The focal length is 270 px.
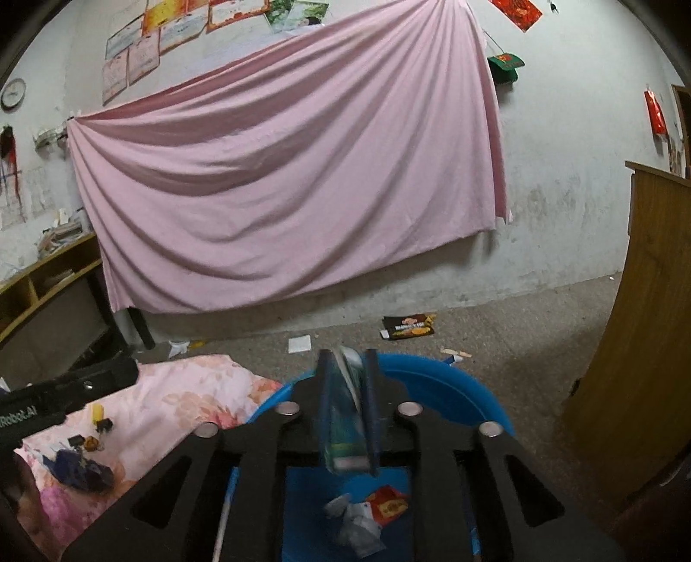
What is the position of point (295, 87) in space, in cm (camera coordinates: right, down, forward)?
(-16.5, -69.4, 71.6)

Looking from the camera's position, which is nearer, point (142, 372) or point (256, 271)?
point (142, 372)

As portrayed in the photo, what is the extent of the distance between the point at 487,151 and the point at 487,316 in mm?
694

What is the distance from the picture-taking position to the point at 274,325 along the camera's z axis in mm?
1174

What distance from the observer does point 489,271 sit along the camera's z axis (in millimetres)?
1075

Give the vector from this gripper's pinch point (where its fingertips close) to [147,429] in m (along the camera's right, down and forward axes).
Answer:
(-0.200, 0.108, 0.057)

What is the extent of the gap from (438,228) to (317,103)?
62.2cm

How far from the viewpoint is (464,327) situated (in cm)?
102.5

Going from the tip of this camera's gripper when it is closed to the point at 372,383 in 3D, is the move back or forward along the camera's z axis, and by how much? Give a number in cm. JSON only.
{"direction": "back", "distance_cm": 4.1}

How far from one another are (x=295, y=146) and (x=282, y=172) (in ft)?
0.333

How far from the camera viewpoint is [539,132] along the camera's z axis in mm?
785

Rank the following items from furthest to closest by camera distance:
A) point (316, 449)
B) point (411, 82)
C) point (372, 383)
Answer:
1. point (411, 82)
2. point (372, 383)
3. point (316, 449)

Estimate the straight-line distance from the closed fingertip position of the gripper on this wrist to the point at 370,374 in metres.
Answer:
0.037

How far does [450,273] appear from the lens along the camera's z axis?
1079mm

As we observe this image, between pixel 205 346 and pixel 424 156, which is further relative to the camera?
pixel 205 346

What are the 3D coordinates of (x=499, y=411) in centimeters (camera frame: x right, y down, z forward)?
(15.0, 11.8, 20.1)

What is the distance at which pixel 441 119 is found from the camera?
0.751 meters

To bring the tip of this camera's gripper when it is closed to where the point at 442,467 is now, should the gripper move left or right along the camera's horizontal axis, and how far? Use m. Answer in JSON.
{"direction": "right", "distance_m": 0.023}

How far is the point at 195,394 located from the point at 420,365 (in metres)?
0.259

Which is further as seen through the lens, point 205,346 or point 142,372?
point 205,346

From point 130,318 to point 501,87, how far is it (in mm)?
2154

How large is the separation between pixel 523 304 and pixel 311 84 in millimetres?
1302

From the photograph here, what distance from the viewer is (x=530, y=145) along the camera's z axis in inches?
32.25

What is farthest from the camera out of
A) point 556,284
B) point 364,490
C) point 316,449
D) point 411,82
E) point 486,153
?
point 556,284

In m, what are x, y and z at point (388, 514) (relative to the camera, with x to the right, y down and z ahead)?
(0.071, 0.352, 0.297)

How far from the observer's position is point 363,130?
804 millimetres

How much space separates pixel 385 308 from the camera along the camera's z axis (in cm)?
114.7
